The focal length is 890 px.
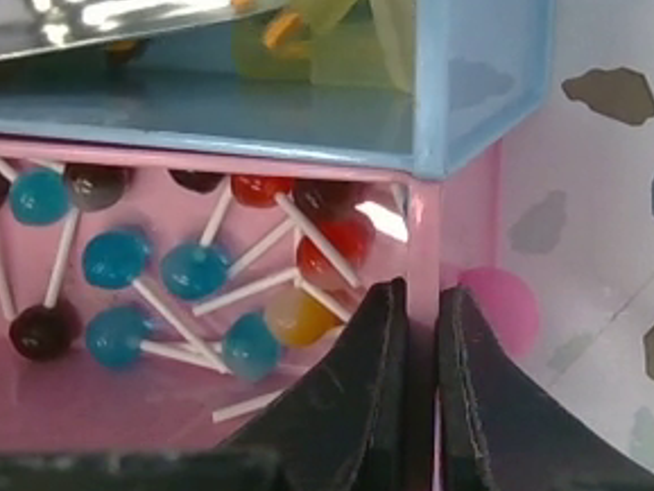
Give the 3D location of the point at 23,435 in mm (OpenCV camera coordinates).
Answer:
(-67, 42, 209)

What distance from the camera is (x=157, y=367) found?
229 millimetres

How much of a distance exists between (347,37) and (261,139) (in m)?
0.054

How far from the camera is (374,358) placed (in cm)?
10.8

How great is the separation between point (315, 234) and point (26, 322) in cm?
8.1

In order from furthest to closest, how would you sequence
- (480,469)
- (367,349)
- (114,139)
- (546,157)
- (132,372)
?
(132,372) > (546,157) > (114,139) > (367,349) > (480,469)

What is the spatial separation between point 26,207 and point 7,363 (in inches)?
1.62

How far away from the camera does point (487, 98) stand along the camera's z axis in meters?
0.133

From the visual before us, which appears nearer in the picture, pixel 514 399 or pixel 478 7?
pixel 514 399

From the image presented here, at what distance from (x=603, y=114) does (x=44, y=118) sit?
107mm

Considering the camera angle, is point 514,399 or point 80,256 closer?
point 514,399

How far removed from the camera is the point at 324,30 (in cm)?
17.9

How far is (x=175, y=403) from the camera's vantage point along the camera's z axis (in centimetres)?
21.6

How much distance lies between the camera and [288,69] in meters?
0.186

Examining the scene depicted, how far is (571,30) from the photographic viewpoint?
0.176 metres

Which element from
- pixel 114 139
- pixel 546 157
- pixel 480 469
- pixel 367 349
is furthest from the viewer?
pixel 546 157

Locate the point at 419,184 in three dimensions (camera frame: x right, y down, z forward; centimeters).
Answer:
(1.3, -0.8, 11.9)

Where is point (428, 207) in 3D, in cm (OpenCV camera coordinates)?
(1.4, -0.5, 11.9)

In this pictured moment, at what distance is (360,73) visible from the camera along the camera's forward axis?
0.588 ft

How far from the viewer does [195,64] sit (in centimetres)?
19.9

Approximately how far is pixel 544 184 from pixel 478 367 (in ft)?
0.306

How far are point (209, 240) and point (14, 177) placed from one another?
2.13 inches

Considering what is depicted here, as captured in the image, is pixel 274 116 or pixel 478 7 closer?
pixel 478 7
